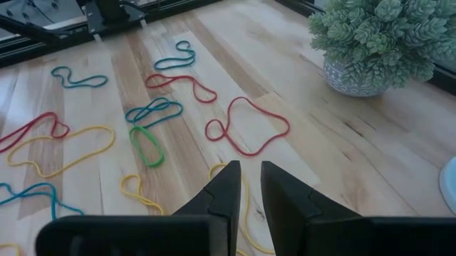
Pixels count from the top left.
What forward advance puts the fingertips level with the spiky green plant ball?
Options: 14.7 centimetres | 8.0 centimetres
14.7 centimetres
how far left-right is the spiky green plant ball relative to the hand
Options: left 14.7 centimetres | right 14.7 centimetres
right 14.7 centimetres
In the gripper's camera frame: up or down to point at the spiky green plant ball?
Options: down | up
up
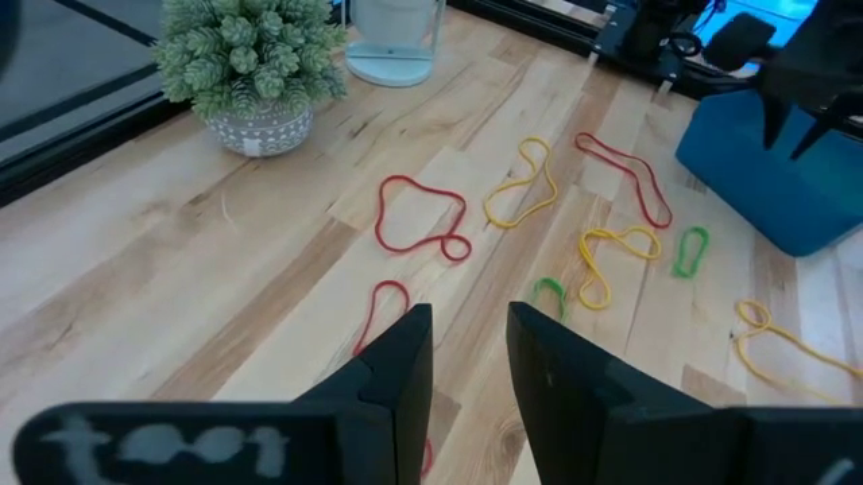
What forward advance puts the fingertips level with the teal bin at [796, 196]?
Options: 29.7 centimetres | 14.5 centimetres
29.7 centimetres
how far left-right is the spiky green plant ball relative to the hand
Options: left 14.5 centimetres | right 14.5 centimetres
left 14.5 centimetres
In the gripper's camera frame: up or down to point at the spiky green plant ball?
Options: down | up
up
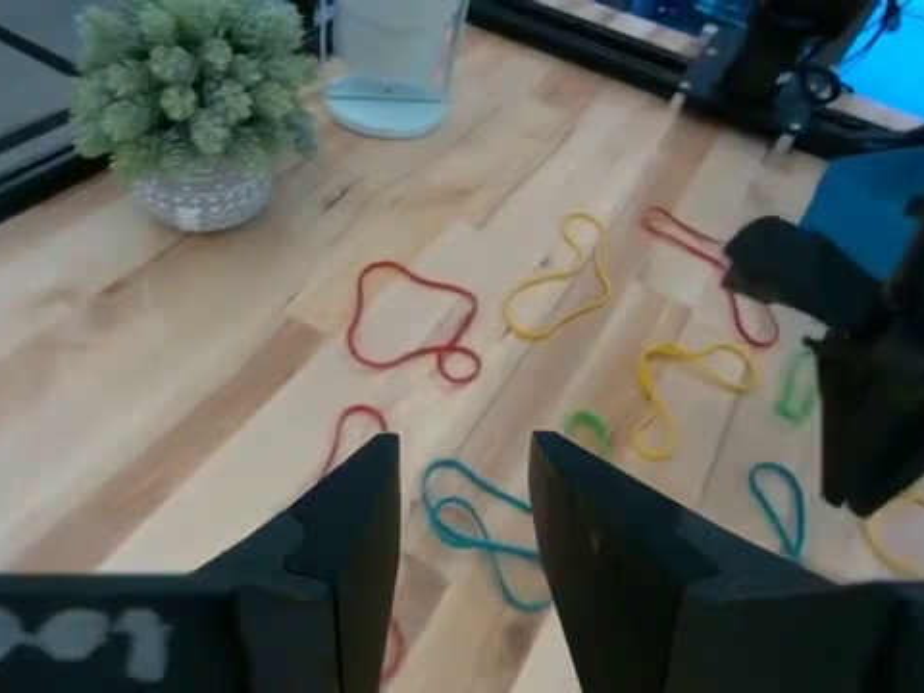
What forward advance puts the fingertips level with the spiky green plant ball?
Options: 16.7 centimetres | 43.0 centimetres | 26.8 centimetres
26.8 centimetres
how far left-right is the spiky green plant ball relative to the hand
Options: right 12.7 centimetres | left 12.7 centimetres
left 12.7 centimetres
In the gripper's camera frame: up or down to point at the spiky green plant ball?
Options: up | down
up
